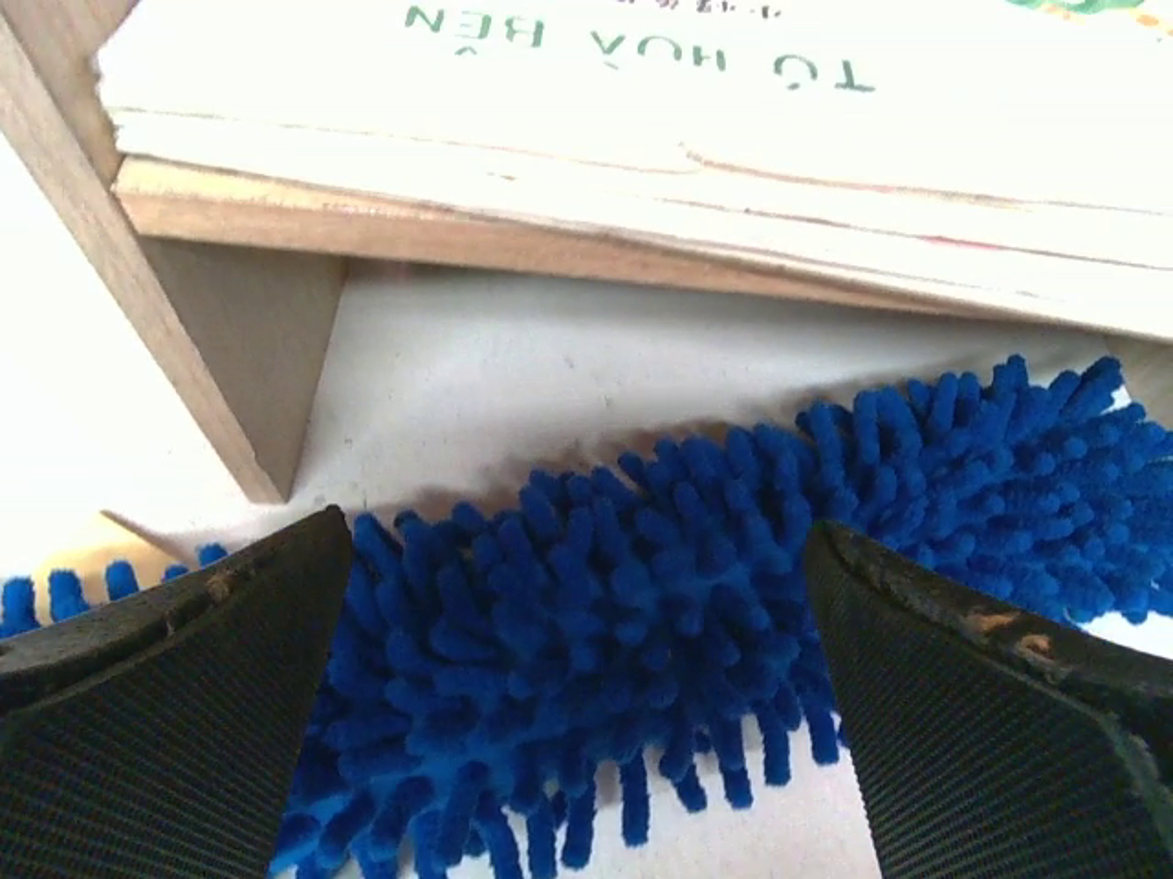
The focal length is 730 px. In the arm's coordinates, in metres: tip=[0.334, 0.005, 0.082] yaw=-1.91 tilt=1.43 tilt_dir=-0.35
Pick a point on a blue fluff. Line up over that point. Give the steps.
Blue fluff: at (605, 641)
Spot straight below the gripper: (565, 584)
Gap right in the picture ≈ 0.011 m
Gap up in the picture ≈ -0.012 m
Picture right, in the arm's axes = (cos(yaw), sin(yaw)) = (cos(-1.91), sin(-1.91)) = (-0.333, -0.943)
Picture up, in the arm's axes = (-sin(yaw), cos(yaw)) = (0.943, -0.333)
Move = gap right × picture right + gap up × picture up = 0.011 × (-0.333, -0.943) + (-0.012) × (0.943, -0.333) = (-0.015, -0.006) m
New position = tip + move = (0.334, 0.005) + (-0.015, -0.006) = (0.319, -0.001) m
Distance to move = √((-0.015)² + (-0.006)²) = 0.016 m
Lined up already (within 0.02 m)? 0.016 < 0.02, so yes
